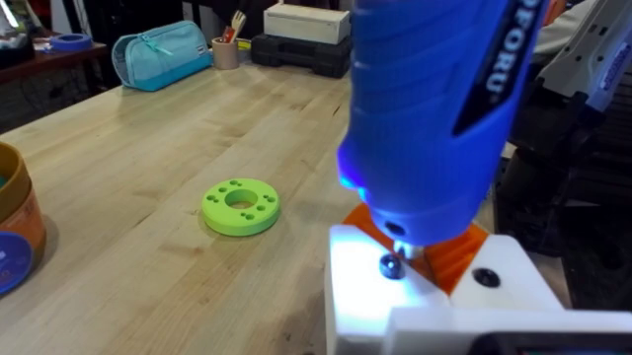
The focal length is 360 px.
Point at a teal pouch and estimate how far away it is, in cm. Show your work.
Position in the image: (161, 54)
Opposite edges: (154, 29), (168, 83)
Size in pixels = sqrt((168 - 154)^2 + (83 - 29)^2) = 56 px
Physical size ≈ 10.7 cm
Distance = focal length * physical size / size in pixels = 360 * 10.7 / 56 = 68.8 cm
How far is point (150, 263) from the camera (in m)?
0.352
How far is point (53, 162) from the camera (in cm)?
48.0
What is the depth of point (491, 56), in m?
0.086
